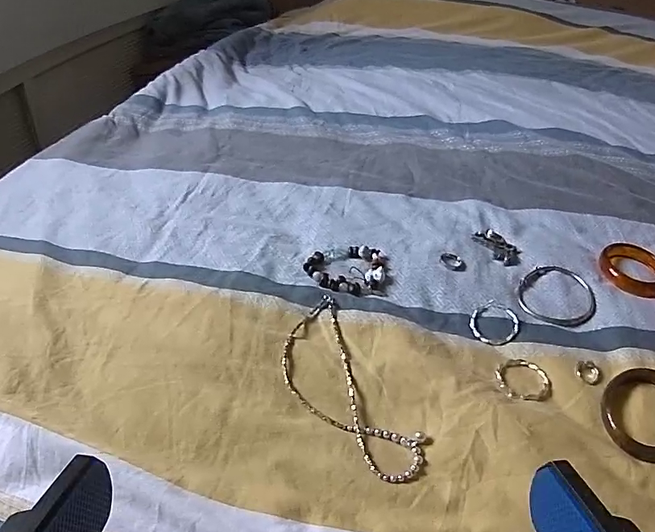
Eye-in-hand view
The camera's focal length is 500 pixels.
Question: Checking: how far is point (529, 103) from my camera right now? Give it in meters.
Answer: Maybe 0.810 metres.

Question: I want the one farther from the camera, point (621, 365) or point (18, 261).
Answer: Point (18, 261) is farther.

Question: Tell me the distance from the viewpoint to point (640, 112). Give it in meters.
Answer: I'd say 0.822 metres.

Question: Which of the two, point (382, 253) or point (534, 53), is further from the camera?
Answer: Point (534, 53), it's more distant.

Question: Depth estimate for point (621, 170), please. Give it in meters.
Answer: 0.593 metres or so.

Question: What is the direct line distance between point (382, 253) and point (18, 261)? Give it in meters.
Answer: My estimate is 0.373 metres.

